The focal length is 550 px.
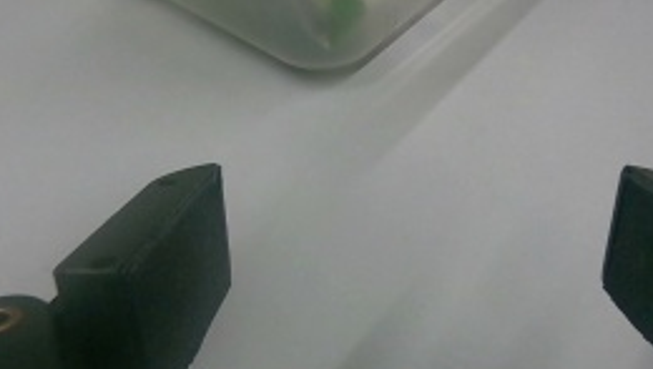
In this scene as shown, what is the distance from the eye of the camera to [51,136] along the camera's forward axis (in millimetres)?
191

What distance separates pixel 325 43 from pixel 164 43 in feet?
0.239

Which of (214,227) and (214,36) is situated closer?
(214,227)

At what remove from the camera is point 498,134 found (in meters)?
0.174

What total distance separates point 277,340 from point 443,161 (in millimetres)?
75

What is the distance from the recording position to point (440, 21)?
215 millimetres

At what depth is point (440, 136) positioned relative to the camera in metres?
0.176

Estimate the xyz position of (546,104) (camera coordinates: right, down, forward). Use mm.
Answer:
(75, -27, 181)

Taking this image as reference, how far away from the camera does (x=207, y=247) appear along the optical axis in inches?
3.76

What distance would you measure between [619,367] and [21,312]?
123 millimetres

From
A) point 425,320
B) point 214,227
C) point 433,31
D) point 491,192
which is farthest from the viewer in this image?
point 433,31

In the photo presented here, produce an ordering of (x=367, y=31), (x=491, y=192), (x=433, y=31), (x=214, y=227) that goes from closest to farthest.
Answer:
(x=214, y=227), (x=491, y=192), (x=367, y=31), (x=433, y=31)

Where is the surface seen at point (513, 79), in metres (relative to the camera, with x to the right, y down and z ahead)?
(0.067, -0.037, 0.190)

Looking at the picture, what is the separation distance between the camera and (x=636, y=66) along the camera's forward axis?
0.190 m

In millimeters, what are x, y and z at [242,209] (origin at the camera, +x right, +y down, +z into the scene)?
(-24, 8, 164)

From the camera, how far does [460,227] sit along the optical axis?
153mm

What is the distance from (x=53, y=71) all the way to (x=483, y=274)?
17.2 centimetres

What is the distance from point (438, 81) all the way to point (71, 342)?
151mm

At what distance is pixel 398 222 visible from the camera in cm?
15.6

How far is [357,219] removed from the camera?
15.8 centimetres

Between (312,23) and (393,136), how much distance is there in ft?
0.143

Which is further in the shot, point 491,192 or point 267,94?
point 267,94

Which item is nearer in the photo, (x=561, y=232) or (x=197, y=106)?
(x=561, y=232)
